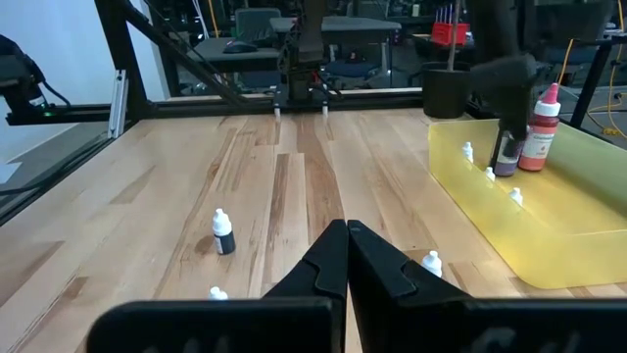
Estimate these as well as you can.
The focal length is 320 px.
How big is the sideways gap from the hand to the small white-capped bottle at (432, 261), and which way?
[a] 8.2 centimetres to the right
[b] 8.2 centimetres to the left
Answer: [a] 8.2 centimetres to the right
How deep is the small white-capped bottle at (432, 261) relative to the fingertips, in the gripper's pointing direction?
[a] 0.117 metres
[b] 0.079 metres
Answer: [a] 0.117 metres
